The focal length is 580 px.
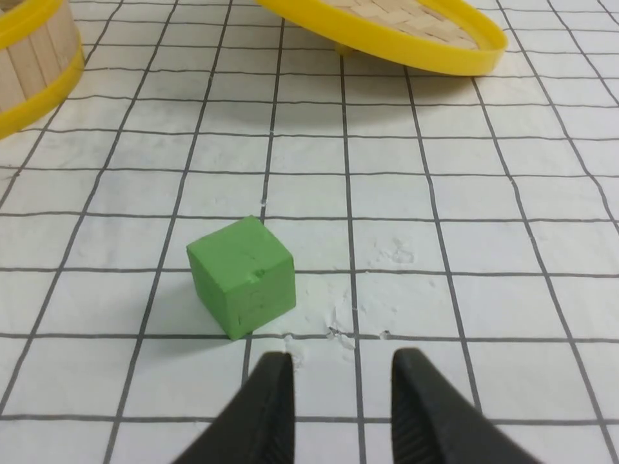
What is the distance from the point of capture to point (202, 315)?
271mm

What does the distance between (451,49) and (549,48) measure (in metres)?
0.16

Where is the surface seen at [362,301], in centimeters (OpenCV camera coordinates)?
(2.5, 3.3, 27.7)

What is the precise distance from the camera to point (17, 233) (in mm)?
312

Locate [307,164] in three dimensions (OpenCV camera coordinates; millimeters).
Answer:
(-1, -41, 358)

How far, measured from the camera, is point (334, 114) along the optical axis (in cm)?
39.9

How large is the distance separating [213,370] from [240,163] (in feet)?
0.49

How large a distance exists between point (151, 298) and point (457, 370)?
144 mm

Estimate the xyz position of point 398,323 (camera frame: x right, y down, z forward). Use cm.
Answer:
(4.1, 4.2, 26.7)

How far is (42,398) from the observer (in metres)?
0.24

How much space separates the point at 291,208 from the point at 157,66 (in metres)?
0.19

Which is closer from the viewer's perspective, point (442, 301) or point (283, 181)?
point (442, 301)

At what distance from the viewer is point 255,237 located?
0.843ft

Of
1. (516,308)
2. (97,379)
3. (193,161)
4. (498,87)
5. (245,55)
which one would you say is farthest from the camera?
(245,55)

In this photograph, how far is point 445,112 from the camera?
0.40 metres

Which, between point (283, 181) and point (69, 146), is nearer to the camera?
point (283, 181)

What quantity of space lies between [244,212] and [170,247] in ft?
0.15

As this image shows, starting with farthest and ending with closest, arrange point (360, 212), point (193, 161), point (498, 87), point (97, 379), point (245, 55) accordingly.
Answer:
point (245, 55)
point (498, 87)
point (193, 161)
point (360, 212)
point (97, 379)

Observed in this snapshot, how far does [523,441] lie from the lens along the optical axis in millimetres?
226

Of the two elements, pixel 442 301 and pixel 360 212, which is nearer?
pixel 442 301

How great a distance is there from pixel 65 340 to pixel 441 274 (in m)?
0.18

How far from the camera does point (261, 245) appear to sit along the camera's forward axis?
25.3 cm

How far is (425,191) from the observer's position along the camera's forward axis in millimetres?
338
